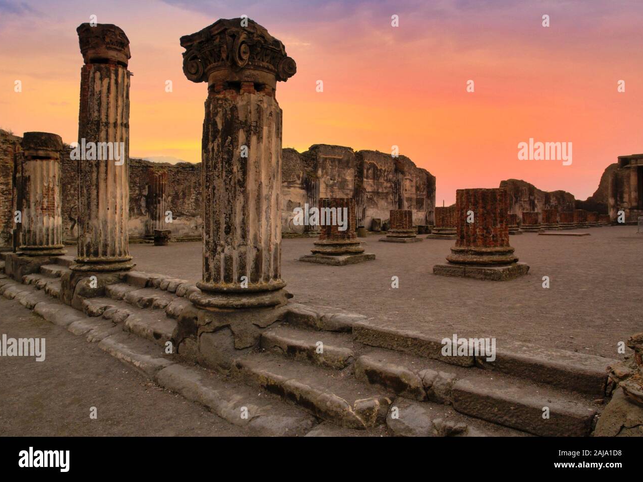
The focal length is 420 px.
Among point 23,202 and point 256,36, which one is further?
point 23,202

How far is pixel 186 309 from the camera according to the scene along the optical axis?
374 centimetres

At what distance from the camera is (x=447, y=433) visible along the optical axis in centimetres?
219

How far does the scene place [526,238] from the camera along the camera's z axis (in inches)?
611

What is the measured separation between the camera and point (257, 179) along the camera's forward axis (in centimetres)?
361

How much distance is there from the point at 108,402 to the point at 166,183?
13.4m

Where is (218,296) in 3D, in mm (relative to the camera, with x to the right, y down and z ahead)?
(-876, 477, 3573)

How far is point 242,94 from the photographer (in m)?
3.60

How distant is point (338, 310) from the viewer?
3706 millimetres

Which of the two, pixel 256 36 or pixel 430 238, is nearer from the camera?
pixel 256 36

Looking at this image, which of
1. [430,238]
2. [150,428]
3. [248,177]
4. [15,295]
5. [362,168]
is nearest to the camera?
[150,428]

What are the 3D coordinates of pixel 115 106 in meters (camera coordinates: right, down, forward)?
(-2.93, -1.91, 5.94)

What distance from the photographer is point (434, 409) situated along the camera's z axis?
237 cm

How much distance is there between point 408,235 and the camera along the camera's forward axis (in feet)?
46.7

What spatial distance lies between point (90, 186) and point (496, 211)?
19.9ft

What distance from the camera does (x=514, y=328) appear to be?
10.4ft

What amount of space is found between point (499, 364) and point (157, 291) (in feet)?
14.4

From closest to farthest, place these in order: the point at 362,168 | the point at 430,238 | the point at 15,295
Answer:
1. the point at 15,295
2. the point at 430,238
3. the point at 362,168

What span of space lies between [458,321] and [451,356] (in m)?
0.80

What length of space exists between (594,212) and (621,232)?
14.5 m

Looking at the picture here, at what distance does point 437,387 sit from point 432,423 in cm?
24

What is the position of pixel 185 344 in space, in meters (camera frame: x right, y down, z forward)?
(-1.19, 0.91, 3.66)

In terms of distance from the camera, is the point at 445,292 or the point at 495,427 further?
the point at 445,292
